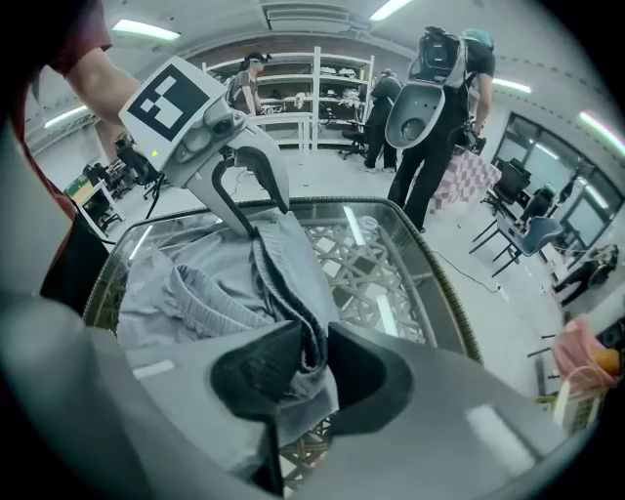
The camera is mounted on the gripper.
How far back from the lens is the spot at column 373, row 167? The camera is 2.236 m from the spot at column 373, row 167.
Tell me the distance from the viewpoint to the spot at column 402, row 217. About 0.242 m.
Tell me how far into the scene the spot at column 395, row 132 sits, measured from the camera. It's about 0.703 m away.
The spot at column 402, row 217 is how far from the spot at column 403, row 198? Close to 1.178 m.
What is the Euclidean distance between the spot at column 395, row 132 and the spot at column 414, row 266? The distance is about 0.989 m.
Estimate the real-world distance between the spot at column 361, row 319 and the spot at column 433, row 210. Straight line: 1.395 m.
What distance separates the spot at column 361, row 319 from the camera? 0.152 m.
